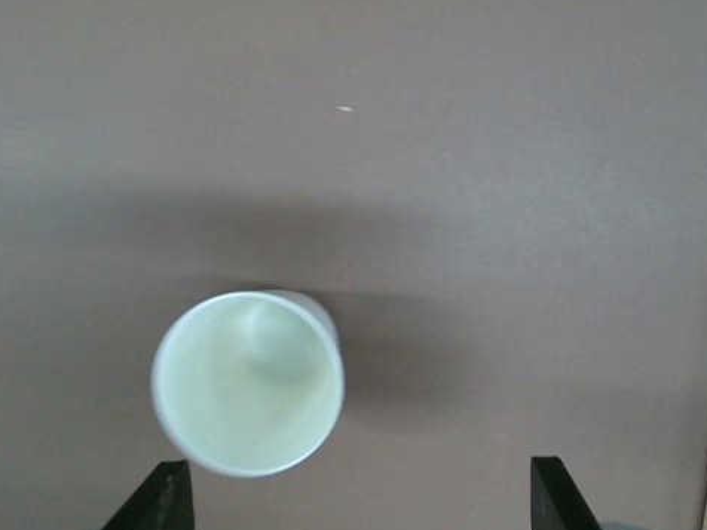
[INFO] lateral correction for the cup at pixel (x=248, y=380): left
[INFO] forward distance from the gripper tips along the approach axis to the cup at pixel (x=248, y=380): 13.7cm
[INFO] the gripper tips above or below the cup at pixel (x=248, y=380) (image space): below
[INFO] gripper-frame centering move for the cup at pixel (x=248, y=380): left by 6.7cm / down by 2.1cm
